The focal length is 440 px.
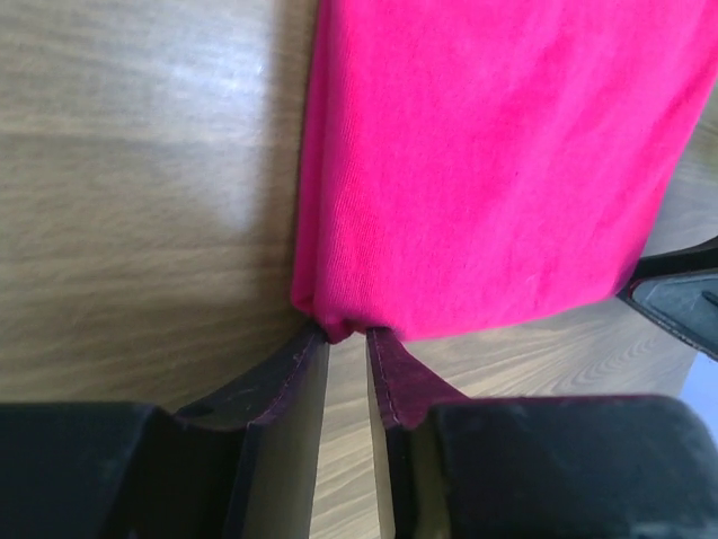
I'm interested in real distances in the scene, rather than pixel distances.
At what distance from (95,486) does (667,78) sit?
284 mm

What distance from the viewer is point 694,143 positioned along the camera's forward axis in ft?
1.032

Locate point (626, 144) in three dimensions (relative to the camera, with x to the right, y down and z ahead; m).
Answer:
(0.137, -0.064, 0.223)

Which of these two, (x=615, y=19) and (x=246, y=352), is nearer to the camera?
(x=246, y=352)

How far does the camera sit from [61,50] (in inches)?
3.36

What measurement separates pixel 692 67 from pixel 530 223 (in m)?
0.139

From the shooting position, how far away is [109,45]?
90mm

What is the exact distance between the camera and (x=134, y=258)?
107 mm

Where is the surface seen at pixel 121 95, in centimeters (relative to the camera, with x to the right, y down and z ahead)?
(-5.0, -3.7, 9.4)

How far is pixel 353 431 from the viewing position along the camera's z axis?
0.600 ft

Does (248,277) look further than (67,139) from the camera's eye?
Yes

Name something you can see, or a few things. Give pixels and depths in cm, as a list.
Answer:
- crimson-pink t-shirt [495,157]: 16.5 cm
- wooden bench [135,191]: 10.2 cm

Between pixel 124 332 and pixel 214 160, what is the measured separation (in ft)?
0.160

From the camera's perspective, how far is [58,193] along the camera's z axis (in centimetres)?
9.3

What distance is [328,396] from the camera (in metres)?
0.166

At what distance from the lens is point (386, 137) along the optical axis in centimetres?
13.3

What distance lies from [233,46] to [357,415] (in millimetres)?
140

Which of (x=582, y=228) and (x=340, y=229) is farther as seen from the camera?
(x=582, y=228)
